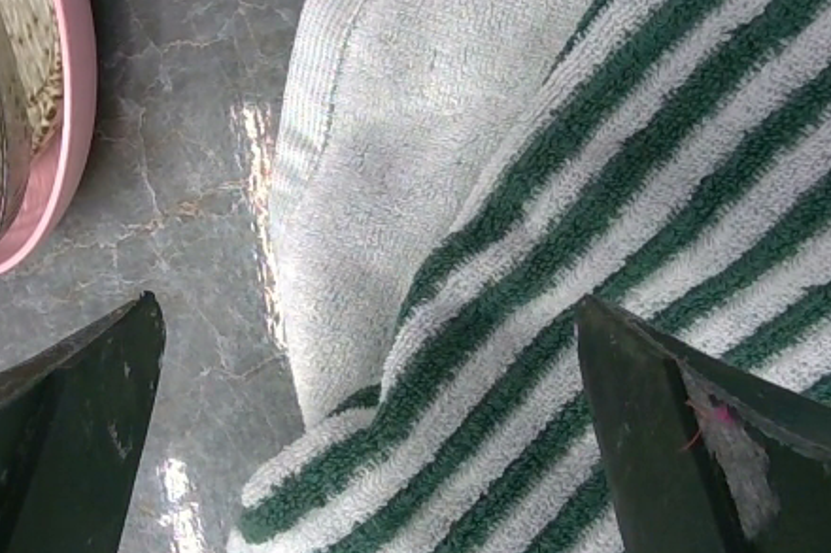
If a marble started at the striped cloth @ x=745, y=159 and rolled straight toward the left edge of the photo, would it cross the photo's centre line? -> Yes.
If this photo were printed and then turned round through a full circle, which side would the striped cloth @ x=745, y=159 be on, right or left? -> Right.
